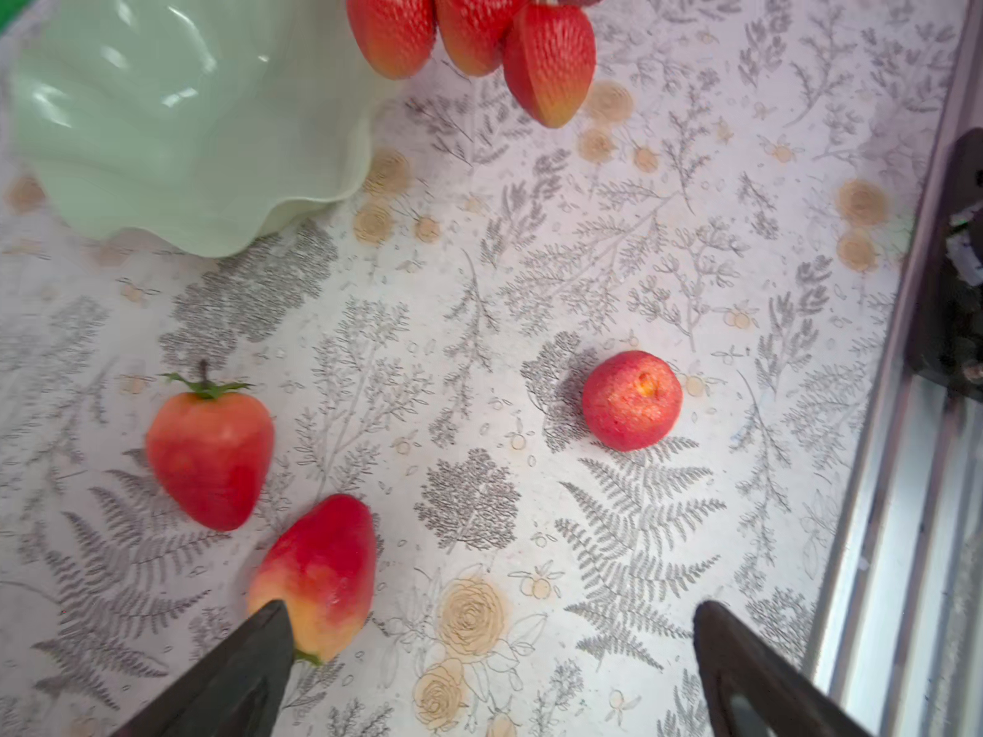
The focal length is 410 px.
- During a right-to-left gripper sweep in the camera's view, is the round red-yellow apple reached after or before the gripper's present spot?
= before
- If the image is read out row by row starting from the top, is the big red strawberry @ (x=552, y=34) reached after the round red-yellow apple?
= no
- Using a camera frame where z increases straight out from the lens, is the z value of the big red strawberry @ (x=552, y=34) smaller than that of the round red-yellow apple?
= yes
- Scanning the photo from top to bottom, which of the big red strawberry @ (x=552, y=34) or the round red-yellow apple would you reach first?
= the big red strawberry
